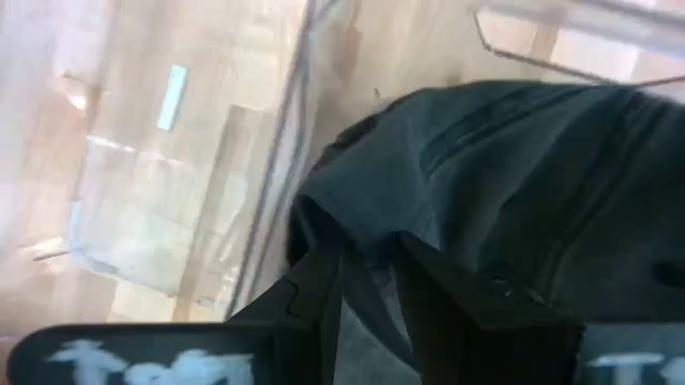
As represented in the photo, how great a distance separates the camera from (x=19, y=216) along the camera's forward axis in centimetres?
23.7

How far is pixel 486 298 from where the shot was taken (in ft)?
0.21

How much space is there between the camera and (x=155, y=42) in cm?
22.3

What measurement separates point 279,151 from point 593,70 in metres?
0.19

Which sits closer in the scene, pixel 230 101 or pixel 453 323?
pixel 453 323

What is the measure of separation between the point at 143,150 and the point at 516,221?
0.22 m

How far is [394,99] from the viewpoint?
0.21 meters

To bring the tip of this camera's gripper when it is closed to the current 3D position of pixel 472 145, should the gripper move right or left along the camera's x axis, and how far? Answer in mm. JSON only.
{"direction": "right", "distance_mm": 47}

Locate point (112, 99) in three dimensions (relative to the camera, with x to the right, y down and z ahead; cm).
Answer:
(-15.1, -6.0, 22.7)

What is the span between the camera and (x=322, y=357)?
0.07 meters

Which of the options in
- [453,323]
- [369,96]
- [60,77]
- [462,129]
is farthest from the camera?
[60,77]

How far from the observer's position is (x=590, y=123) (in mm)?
155

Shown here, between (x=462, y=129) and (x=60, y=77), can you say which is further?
(x=60, y=77)

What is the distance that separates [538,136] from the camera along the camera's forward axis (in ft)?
0.51

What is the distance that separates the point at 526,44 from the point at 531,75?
0.71 inches

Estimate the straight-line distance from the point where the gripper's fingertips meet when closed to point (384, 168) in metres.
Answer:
0.03

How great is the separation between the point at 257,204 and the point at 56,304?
0.16 metres

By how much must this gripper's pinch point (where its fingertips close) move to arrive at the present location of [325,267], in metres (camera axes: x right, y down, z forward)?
(-0.014, -0.001, -0.030)

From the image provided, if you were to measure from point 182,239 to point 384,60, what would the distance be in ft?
0.55

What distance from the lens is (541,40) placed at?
19.6 centimetres

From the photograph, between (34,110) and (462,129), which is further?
(34,110)

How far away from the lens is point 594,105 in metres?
0.15

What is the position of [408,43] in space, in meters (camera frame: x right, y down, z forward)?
(0.039, -0.087, 0.205)

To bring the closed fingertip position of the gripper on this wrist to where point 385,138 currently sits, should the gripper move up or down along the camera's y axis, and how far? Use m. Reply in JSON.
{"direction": "up", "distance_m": 0.037}

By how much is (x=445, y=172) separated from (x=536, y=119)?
0.157 ft

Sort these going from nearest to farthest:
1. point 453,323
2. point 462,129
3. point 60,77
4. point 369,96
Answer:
point 453,323 < point 462,129 < point 369,96 < point 60,77

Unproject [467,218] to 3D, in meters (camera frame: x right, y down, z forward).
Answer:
(0.056, 0.013, 0.156)
